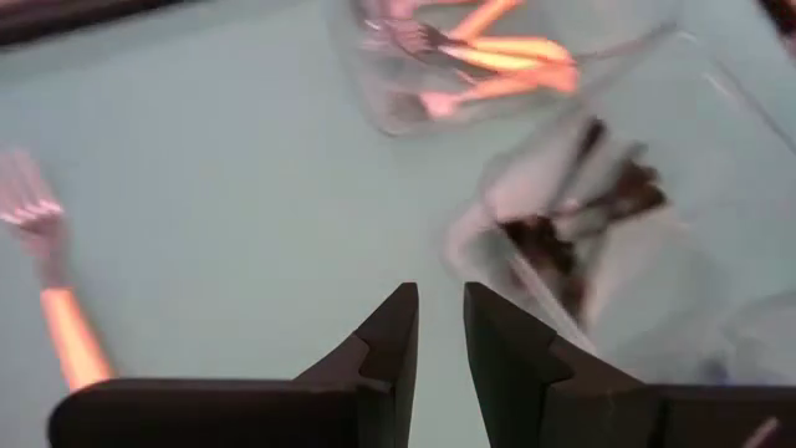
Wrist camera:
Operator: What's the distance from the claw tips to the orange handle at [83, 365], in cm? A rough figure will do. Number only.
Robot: 24
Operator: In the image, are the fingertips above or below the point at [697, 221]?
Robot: below
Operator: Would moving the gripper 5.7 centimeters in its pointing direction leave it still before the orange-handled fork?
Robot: yes
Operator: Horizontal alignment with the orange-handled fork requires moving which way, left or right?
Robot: left
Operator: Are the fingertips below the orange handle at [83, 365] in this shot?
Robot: no
